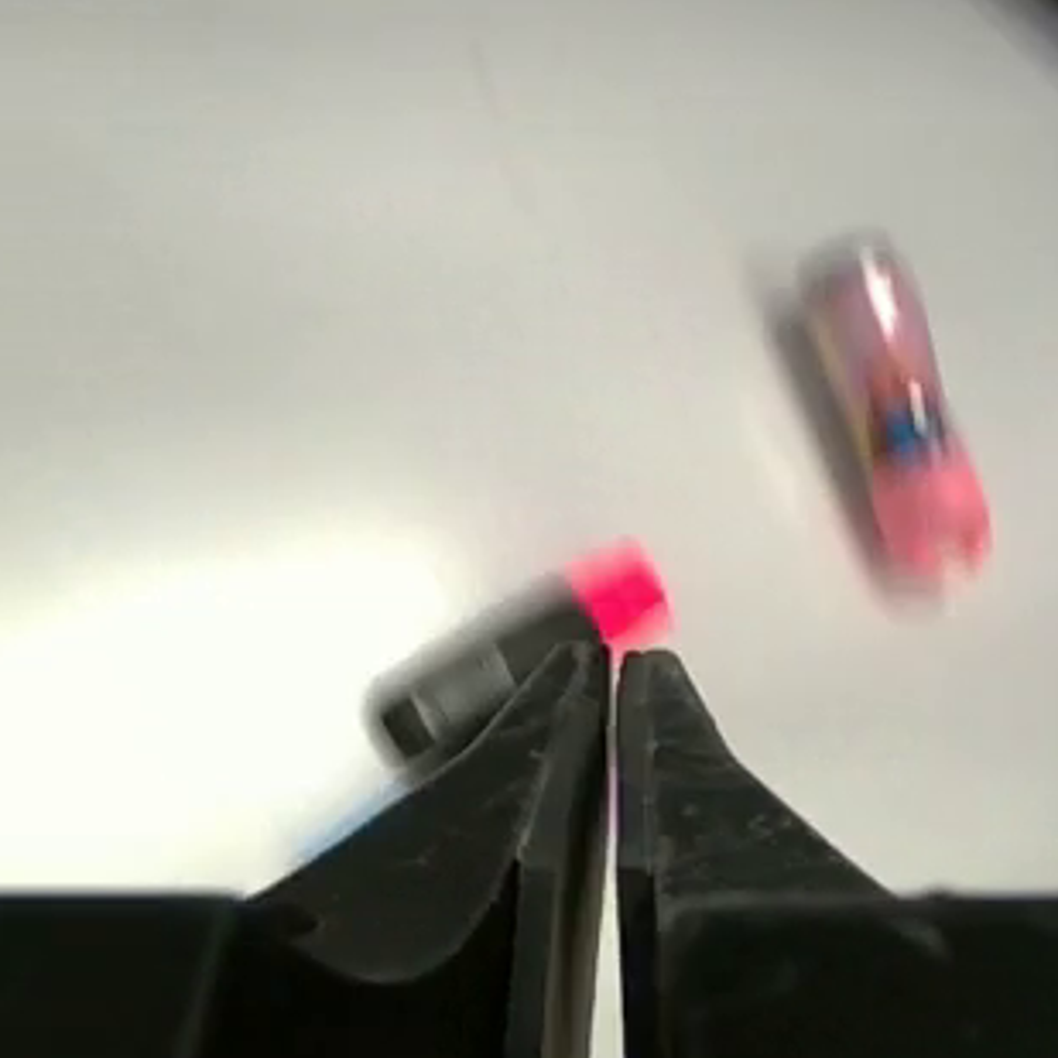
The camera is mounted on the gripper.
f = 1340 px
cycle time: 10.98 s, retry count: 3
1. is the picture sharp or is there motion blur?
It's blurry, with the objects on the surface looking smeared by motion.
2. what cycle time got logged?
The logged cycle time is 10.98 s.
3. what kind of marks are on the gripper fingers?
Light scuffs and scratches
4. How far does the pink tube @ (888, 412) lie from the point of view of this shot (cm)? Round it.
approximately 52 cm
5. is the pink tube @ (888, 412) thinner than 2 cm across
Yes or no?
no
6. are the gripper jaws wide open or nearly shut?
Nearly shut
